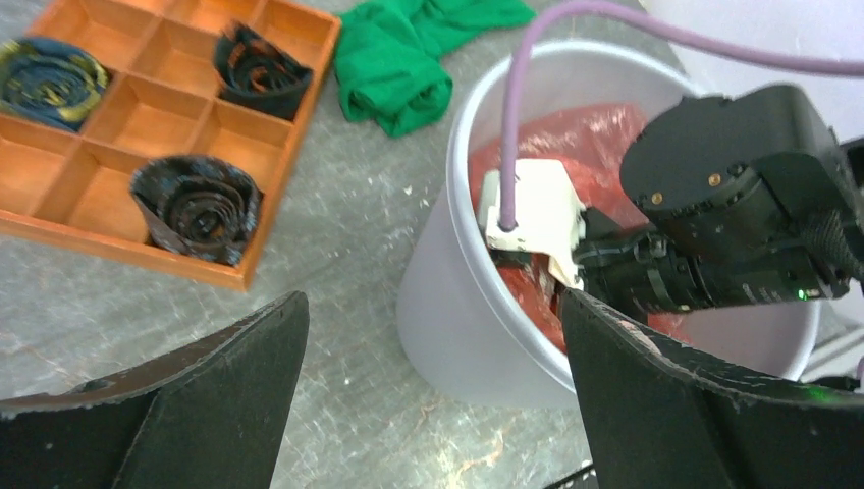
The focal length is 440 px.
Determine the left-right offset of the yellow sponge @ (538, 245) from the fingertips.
yellow sponge not visible
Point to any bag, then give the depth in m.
(597, 132), 0.319 m
